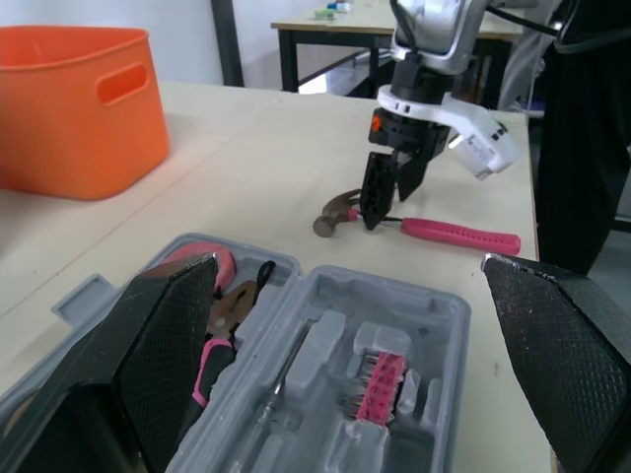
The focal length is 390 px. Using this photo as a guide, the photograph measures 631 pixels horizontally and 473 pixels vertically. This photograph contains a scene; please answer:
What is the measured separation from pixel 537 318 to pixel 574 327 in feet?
0.036

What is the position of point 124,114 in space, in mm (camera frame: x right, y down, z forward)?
(-207, -135, 427)

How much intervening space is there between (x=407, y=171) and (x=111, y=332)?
32.1 centimetres

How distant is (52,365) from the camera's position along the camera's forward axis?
0.805 feet

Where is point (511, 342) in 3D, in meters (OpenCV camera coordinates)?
(0.045, 0.024, 0.088)

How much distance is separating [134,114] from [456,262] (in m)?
0.379

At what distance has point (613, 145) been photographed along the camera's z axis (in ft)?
2.682

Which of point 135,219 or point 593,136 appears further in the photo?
point 593,136

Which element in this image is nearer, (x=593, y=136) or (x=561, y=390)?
(x=561, y=390)

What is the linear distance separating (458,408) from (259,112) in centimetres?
55.0

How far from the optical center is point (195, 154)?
53.1cm

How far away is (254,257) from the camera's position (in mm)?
322

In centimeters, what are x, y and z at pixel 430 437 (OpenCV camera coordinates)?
(6.3, 10.7, 20.7)

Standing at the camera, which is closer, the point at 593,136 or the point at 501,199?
the point at 501,199

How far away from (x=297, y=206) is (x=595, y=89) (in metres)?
0.751

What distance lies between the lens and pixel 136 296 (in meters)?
0.069

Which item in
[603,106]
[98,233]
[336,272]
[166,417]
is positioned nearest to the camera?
[166,417]

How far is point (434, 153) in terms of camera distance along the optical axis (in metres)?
0.333

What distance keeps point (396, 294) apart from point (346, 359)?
0.213ft

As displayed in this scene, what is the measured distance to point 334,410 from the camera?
8.71 inches

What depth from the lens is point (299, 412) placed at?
0.222m

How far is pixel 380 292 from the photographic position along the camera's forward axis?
28.6 cm

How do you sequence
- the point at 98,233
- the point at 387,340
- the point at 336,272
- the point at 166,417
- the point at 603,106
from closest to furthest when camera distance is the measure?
the point at 166,417, the point at 387,340, the point at 336,272, the point at 98,233, the point at 603,106
